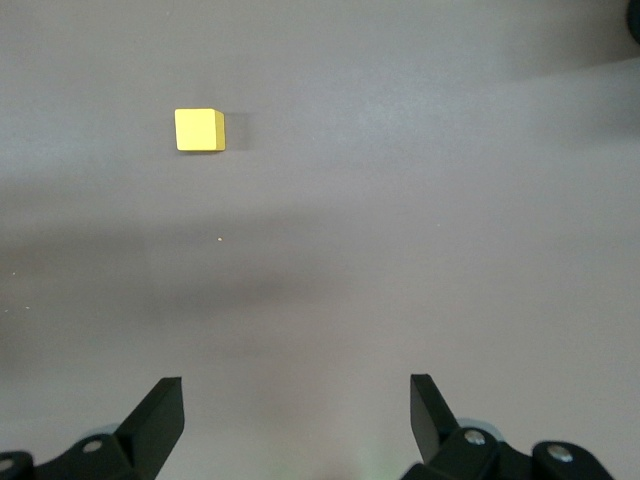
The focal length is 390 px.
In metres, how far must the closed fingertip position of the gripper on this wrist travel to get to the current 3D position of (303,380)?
0.462

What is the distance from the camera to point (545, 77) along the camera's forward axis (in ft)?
1.660

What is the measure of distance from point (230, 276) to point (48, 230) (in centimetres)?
26.9

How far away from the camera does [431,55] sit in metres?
0.501

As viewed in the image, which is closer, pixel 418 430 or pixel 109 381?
pixel 418 430

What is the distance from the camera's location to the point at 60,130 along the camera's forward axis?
0.523 m

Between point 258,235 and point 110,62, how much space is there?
0.299m

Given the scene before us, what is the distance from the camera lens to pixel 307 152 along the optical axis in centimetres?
52.8

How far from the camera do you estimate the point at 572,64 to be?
502 mm

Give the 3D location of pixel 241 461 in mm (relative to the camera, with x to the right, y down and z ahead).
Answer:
(-133, 361, 630)

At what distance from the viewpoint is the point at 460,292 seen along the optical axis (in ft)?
1.861

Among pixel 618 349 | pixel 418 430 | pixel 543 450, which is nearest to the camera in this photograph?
pixel 543 450

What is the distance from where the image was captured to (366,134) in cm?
52.2

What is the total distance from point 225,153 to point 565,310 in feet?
1.787

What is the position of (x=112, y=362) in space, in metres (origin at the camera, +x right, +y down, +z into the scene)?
(-0.325, 0.187, 0.595)

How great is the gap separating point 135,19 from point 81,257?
1.101 feet

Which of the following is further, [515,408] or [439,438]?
[515,408]

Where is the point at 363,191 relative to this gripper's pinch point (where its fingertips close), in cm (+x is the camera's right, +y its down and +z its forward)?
(6.8, -12.9, 37.4)

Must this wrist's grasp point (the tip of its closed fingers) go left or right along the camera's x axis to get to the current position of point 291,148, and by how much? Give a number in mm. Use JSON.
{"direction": "left", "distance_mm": 31}

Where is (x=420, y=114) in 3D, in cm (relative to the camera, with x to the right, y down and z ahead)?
(13.1, -17.0, 51.7)

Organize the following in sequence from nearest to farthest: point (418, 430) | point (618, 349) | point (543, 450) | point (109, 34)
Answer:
point (543, 450), point (418, 430), point (109, 34), point (618, 349)

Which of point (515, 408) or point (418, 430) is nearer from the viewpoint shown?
point (418, 430)

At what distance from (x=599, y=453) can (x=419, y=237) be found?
0.473m

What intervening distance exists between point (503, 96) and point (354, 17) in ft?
0.728

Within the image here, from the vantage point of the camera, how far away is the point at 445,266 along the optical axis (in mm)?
560

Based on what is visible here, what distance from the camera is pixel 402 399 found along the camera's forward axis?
604 mm

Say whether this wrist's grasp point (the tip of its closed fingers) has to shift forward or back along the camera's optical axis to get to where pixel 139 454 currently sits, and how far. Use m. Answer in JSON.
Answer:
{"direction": "back", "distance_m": 0.049}
